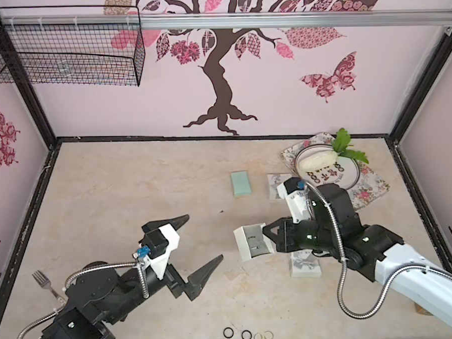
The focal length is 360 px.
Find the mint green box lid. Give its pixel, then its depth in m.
(241, 186), 1.074 m
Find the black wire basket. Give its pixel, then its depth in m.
(79, 45), 0.969 m
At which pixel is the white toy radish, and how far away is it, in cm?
(340, 142), 116.8 cm
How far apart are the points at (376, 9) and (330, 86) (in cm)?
26.1
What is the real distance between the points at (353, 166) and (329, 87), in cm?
26.0
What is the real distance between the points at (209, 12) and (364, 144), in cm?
66.4
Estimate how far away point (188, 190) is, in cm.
109.6
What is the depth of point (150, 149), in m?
1.211
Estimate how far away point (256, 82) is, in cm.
113.0
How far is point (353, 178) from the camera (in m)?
1.095
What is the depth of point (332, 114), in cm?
121.5
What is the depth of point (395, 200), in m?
1.074
